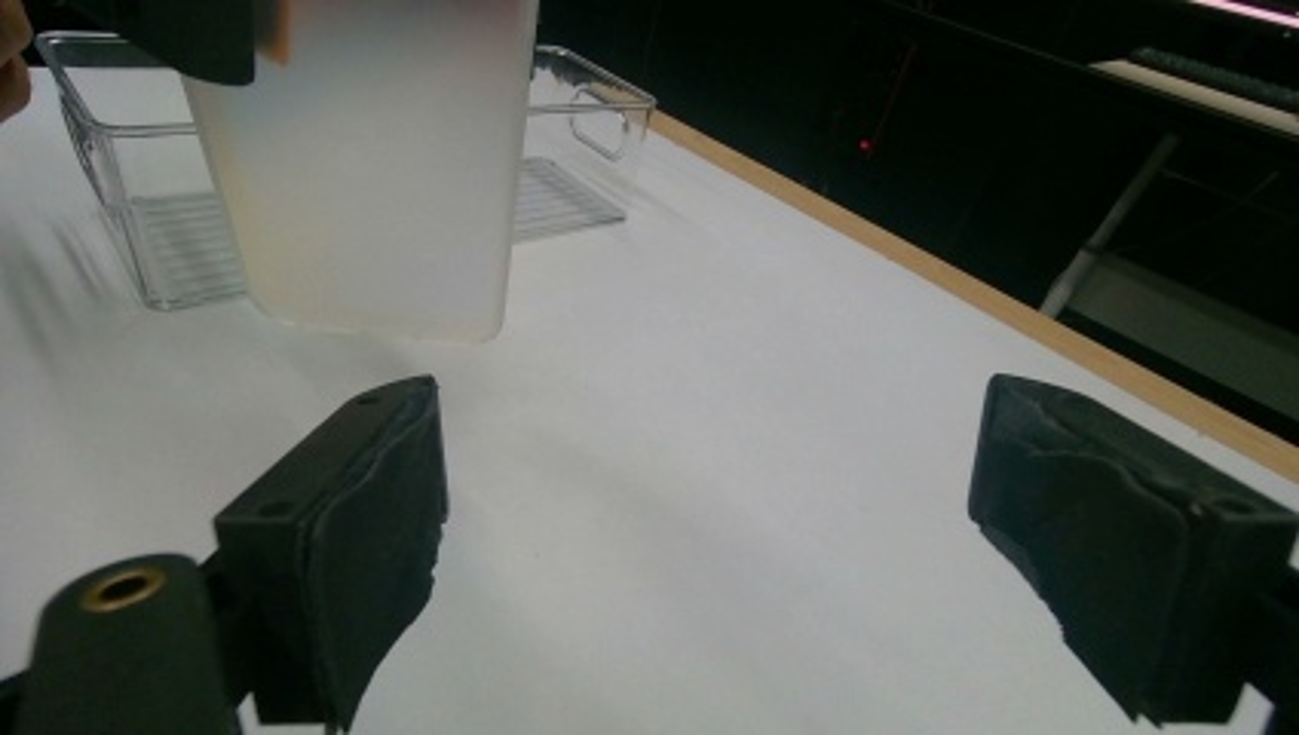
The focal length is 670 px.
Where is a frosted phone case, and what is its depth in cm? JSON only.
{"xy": [363, 148], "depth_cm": 15.3}
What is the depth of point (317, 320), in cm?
19.6
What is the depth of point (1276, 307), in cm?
139.8
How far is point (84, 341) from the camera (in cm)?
23.8
